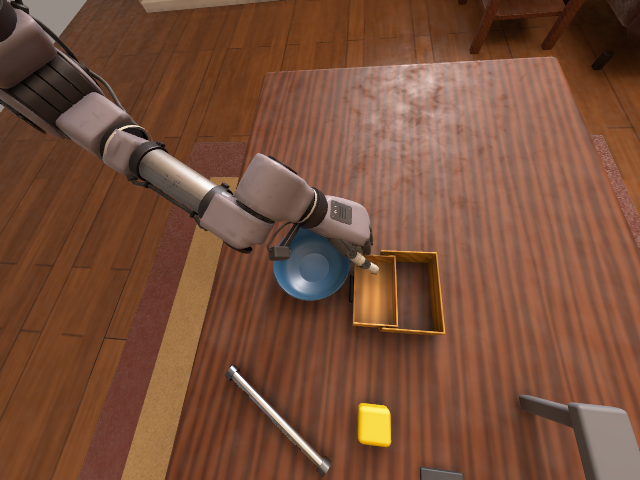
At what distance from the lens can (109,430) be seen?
1133mm

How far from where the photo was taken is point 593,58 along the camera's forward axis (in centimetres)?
170.8

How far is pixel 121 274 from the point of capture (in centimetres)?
145.3

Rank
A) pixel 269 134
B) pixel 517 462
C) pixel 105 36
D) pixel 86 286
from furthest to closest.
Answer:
1. pixel 105 36
2. pixel 86 286
3. pixel 269 134
4. pixel 517 462

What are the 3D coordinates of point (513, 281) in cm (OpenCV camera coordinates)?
(36.5, 7.8, 47.6)

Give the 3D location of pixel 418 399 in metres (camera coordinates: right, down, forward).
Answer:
(0.164, 0.265, 0.420)

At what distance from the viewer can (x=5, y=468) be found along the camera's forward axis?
113.4 cm

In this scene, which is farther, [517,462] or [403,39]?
[403,39]

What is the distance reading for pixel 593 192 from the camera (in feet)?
1.730

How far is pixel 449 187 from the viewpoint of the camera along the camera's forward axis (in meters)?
0.568

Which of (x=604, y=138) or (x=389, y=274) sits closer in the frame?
(x=389, y=274)

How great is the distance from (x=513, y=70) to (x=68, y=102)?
962mm

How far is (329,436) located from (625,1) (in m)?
2.581

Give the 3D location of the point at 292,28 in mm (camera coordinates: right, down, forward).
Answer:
(-242, -1858, 2220)

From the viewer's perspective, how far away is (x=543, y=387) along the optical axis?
1.340ft

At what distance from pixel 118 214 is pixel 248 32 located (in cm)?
193.1

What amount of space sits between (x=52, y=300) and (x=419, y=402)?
196.9 centimetres

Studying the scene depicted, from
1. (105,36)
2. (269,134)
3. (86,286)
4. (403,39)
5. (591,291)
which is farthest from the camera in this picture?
(105,36)

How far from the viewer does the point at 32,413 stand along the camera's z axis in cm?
121.2

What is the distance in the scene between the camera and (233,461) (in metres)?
0.414

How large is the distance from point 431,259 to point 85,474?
5.441ft

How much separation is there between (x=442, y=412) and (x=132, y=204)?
194.9 cm

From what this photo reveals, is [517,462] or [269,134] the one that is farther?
[269,134]
